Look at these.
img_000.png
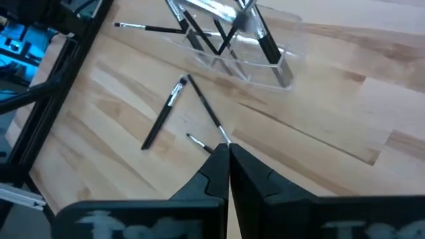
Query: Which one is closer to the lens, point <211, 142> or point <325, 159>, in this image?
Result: Point <325, 159>.
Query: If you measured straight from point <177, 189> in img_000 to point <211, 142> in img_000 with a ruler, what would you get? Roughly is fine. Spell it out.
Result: Eighty-eight millimetres.
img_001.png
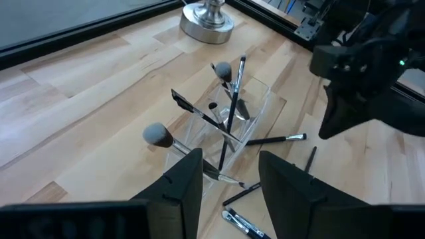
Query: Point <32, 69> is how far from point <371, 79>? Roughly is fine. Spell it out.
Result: Four hundred sixty-three millimetres.
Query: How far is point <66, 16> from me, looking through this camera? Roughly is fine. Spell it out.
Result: One thousand seven hundred forty-seven millimetres.
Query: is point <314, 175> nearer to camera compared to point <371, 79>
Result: No.
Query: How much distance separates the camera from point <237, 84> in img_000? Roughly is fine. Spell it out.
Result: Three hundred seven millimetres.
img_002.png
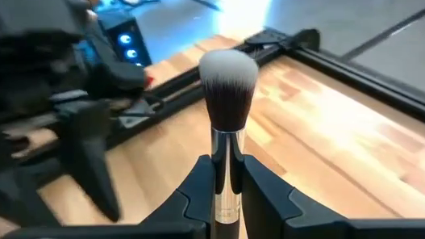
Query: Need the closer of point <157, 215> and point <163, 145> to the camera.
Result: Point <157, 215>.
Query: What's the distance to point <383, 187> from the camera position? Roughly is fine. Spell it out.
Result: Two hundred ninety-five millimetres.
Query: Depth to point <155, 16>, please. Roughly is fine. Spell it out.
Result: Three thousand one hundred ninety-six millimetres.
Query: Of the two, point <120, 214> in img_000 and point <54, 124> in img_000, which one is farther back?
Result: Point <54, 124> in img_000.
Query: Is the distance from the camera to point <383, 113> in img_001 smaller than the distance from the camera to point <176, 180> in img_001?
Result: No.
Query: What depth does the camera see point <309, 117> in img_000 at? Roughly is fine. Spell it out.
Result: Two hundred fifty-six millimetres.
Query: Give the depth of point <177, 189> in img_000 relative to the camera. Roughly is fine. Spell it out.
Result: Three hundred seventeen millimetres.
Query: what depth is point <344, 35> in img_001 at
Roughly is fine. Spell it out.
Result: Five hundred eighty millimetres.
